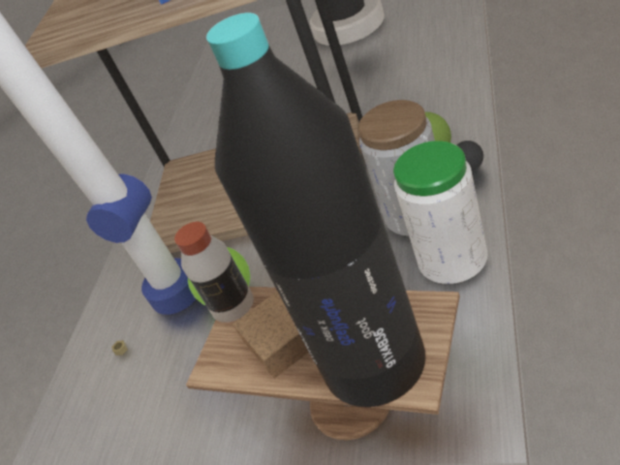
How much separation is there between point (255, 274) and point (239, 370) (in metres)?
0.252

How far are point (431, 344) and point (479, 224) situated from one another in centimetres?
18.9

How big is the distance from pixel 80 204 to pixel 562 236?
1.627m

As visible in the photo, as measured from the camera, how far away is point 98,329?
34.05 inches

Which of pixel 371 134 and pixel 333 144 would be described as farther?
pixel 371 134

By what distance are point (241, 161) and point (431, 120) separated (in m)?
0.519

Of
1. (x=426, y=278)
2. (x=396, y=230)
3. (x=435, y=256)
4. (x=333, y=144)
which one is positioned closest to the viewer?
(x=333, y=144)

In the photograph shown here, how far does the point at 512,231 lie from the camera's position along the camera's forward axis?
5.583 ft

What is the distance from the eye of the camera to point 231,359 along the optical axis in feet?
2.025

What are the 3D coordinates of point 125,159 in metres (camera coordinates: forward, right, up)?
(2.554, -0.694, 0.275)

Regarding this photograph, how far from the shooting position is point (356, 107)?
39.29 inches

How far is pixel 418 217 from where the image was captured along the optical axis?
67.6cm

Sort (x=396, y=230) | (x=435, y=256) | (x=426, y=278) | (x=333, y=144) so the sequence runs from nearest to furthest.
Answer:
(x=333, y=144) → (x=435, y=256) → (x=426, y=278) → (x=396, y=230)

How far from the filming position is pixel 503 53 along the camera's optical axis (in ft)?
7.451

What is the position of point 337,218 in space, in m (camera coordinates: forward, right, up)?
(0.411, 0.017, 0.008)

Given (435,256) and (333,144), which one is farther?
(435,256)

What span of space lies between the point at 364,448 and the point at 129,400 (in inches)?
11.25

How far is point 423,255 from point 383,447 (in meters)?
0.203

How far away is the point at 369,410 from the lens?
0.651 meters

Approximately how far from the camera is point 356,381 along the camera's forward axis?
0.514 metres

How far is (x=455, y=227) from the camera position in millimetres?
679

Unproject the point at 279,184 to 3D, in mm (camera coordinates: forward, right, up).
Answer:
(385, -17, 27)
